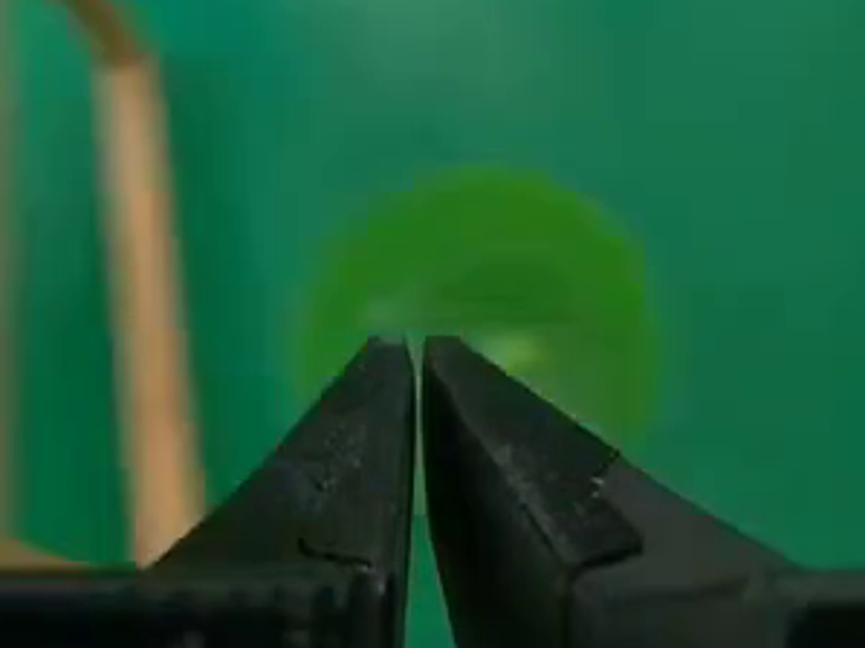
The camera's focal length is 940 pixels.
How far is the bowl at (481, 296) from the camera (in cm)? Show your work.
Physical size: about 11.0 cm
Edges: (323, 267), (652, 316)
Size in the image = sqrt((652 - 323)^2 + (316 - 267)^2) = 333 px
Depth = focal length * physical size / size in the image = 940 * 11.0 / 333 = 31.1 cm
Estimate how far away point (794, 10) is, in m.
0.369
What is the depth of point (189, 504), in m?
0.319
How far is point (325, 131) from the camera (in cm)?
38.9
